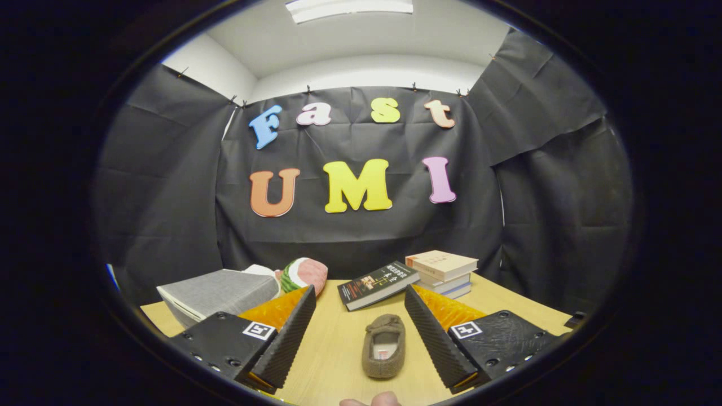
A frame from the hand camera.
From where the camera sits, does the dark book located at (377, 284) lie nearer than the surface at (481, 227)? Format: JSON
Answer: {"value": true}
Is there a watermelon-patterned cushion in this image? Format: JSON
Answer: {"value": true}
